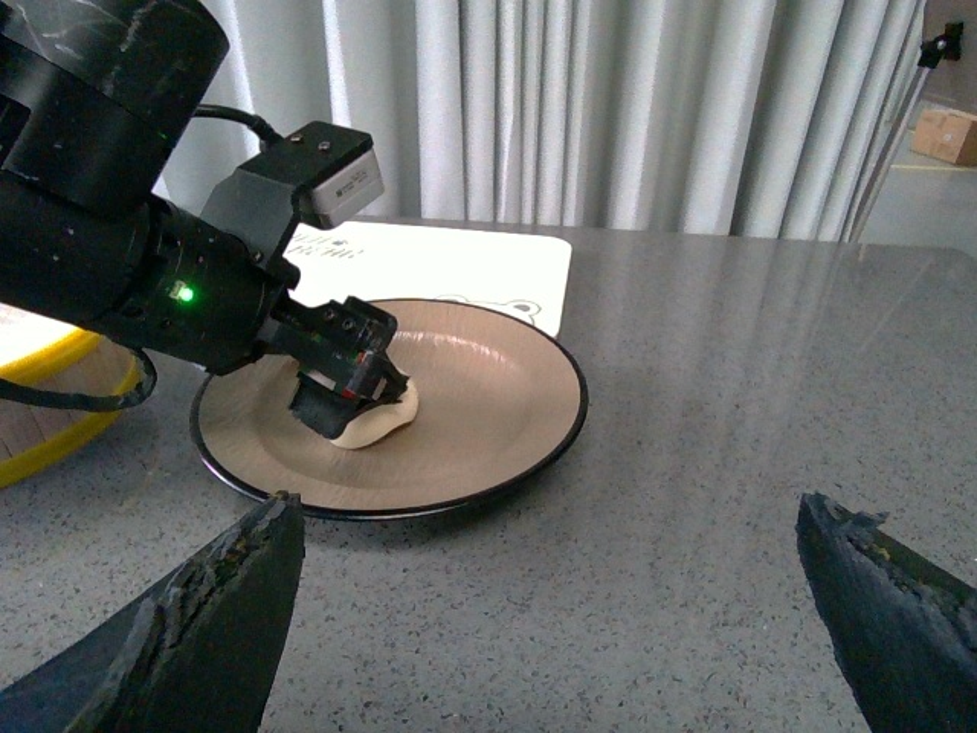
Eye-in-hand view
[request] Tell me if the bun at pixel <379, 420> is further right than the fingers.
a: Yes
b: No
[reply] b
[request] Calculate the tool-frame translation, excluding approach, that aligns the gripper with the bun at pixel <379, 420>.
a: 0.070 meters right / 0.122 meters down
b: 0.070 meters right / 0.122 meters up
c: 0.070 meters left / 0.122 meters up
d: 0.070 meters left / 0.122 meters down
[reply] d
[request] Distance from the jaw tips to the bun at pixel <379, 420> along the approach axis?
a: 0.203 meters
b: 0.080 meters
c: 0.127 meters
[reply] a
